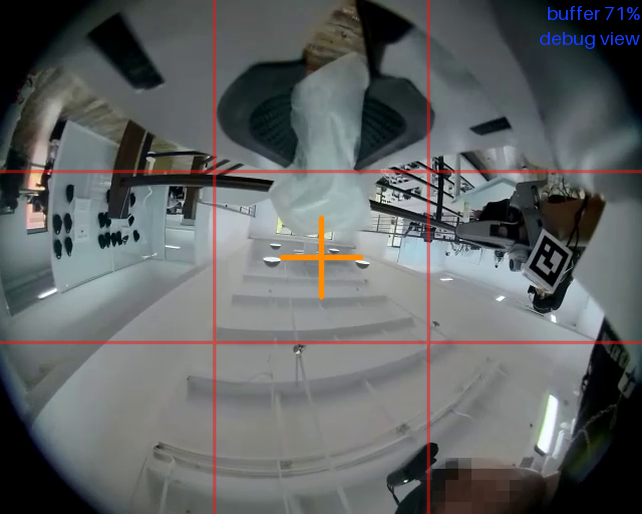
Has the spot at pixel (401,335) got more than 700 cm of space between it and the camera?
No.
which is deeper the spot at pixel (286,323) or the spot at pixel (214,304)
The spot at pixel (286,323).
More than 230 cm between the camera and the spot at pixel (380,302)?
Yes.
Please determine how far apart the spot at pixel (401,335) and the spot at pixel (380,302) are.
177 cm.
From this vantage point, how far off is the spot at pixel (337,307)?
475 cm.
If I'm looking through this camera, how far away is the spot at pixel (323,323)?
376 cm.
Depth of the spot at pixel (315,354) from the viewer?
271 cm.
